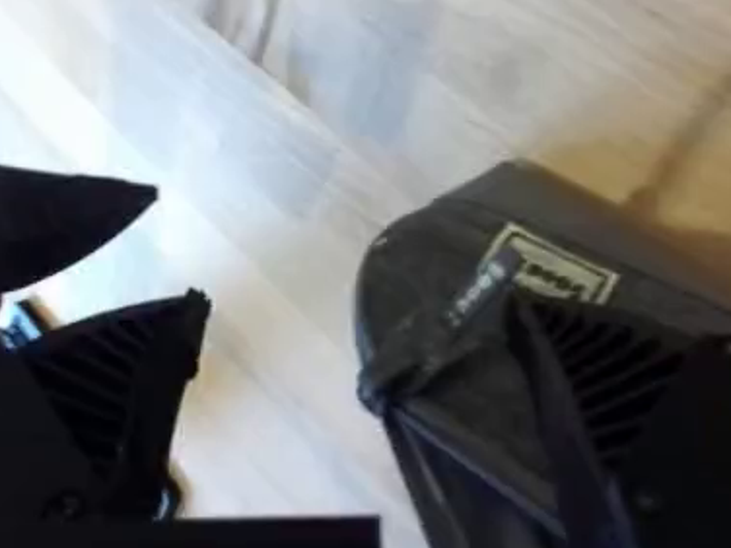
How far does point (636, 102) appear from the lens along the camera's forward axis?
8.86 inches

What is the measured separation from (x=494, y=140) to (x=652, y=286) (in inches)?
2.99

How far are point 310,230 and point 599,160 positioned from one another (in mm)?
139

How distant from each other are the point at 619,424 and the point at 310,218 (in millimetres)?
216

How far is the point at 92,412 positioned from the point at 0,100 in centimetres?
41.6

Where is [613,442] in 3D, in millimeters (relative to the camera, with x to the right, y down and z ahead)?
(44, 30, 128)

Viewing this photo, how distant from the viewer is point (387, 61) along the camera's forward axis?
27.7cm

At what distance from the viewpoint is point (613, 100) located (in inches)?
9.02

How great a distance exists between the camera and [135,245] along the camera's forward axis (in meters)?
0.42

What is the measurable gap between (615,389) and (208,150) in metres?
0.27

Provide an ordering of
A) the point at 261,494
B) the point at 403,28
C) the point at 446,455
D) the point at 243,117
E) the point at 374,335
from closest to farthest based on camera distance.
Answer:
the point at 446,455, the point at 374,335, the point at 403,28, the point at 243,117, the point at 261,494

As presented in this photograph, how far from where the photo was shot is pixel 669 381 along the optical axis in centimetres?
13.7

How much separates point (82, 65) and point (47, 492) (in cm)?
35.0

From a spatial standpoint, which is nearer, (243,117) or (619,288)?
(619,288)

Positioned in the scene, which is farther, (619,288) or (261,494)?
(261,494)

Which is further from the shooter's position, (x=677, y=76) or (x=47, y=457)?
(x=677, y=76)

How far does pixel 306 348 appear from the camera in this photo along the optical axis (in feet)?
1.16

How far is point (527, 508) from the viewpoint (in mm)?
187

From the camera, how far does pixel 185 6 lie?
1.112 feet

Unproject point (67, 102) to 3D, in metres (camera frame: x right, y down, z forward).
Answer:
(-0.180, -0.104, 0.423)

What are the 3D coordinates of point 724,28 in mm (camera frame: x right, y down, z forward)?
(103, -71, 205)

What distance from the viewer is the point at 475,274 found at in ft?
0.70

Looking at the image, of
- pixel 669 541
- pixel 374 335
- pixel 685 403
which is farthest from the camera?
pixel 374 335
